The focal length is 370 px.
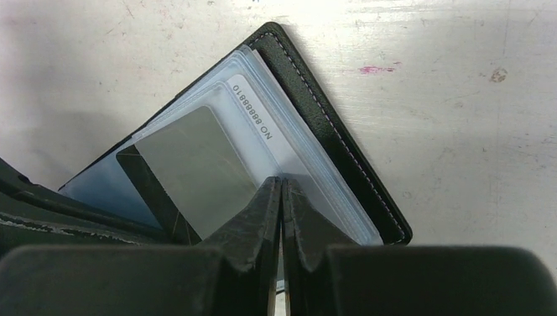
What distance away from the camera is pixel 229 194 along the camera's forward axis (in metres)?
0.163

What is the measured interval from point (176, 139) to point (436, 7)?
4.57 inches

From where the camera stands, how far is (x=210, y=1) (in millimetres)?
148

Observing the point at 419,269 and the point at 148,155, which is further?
the point at 148,155

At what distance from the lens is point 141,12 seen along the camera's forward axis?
0.161 meters

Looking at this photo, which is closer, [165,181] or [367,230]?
[367,230]

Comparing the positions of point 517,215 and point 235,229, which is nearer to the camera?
point 235,229

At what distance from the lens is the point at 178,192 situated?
170mm

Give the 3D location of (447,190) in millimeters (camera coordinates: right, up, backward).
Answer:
(65, -12, -139)

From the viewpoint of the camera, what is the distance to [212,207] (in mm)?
167

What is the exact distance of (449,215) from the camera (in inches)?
5.57

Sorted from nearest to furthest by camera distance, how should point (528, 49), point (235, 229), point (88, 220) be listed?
point (235, 229) < point (528, 49) < point (88, 220)

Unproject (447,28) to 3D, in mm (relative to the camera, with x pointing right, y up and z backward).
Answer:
(58, 45, -122)

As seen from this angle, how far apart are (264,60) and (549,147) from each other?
0.107 metres

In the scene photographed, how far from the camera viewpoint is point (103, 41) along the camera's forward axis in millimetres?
173

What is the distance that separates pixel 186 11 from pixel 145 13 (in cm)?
2.1

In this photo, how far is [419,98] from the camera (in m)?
0.132

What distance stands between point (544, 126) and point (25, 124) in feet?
0.826

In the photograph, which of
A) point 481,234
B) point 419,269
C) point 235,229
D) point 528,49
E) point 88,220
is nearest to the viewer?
point 419,269

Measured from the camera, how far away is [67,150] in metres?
0.203

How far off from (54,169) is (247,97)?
13.7 centimetres

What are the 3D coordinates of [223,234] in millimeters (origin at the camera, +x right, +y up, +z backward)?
(-13, -18, -87)
